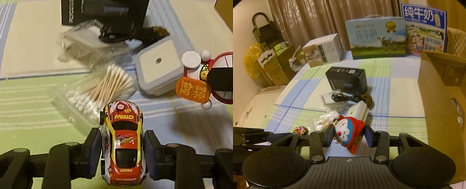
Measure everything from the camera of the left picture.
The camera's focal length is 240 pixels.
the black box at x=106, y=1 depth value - 32 centimetres
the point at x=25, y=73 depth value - 30 centimetres
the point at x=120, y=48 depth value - 30 centimetres
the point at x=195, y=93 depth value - 19 centimetres
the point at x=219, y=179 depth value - 8 centimetres
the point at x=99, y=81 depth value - 29 centimetres
